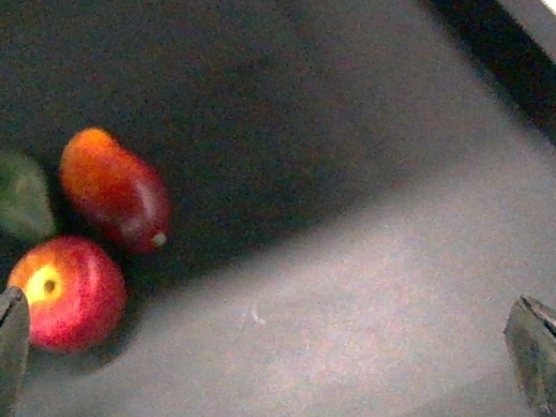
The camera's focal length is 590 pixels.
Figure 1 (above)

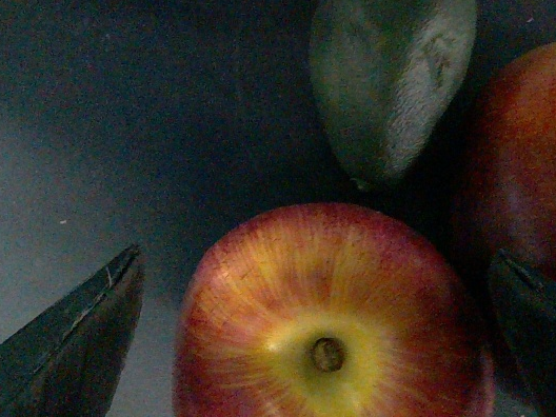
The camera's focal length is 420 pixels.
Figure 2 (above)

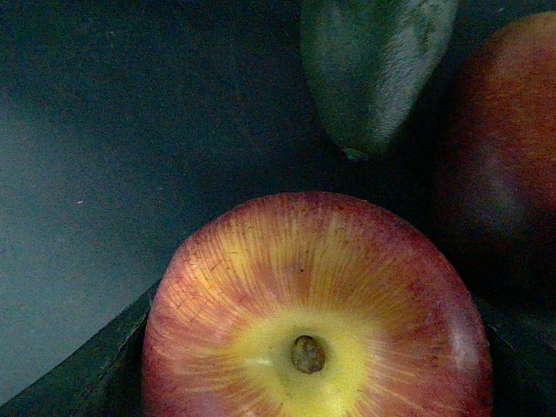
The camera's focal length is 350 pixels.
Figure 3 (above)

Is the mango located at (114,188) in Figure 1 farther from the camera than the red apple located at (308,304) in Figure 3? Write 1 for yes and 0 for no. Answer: 1
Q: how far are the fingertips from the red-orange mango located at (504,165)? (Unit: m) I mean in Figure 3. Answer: 0.064m.
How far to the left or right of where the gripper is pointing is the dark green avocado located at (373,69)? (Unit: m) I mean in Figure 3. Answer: Right 0.019m.
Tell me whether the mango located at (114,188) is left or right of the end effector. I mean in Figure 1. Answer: Left.
